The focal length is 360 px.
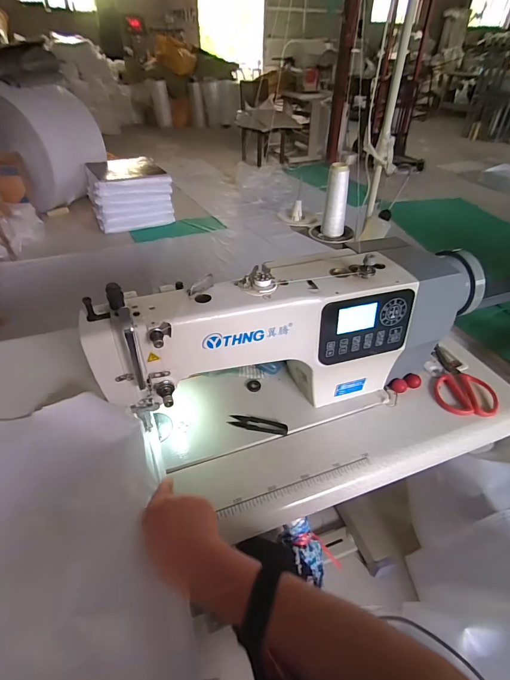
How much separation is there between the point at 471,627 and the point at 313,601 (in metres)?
0.392

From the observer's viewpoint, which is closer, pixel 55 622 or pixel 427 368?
pixel 55 622

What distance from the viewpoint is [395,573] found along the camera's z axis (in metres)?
1.083

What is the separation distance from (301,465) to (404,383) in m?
0.255

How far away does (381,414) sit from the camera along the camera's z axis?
609 millimetres

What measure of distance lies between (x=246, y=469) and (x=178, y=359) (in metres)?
0.196

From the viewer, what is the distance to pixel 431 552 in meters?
0.804

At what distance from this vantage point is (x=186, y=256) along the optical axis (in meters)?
2.617

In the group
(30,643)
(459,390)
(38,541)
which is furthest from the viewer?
(459,390)

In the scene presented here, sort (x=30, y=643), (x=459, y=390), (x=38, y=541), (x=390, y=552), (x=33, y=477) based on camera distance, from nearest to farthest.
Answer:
(x=30, y=643), (x=38, y=541), (x=33, y=477), (x=459, y=390), (x=390, y=552)

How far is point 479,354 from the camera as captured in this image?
1985 mm

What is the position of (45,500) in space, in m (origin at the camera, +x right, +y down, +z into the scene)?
(-0.283, 0.216, 0.480)

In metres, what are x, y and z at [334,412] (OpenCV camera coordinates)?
(0.138, 0.125, 0.616)

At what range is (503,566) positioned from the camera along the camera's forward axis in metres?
0.661

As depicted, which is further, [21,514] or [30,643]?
[21,514]

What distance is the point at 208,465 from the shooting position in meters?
0.524

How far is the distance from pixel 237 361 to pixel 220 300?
3.45 inches

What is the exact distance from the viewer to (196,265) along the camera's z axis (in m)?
2.471

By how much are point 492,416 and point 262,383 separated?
39.6cm

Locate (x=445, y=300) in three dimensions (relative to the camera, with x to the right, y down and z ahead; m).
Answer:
(0.317, -0.066, 0.594)

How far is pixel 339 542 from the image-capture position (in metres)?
1.164

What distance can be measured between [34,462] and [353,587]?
1.032 m
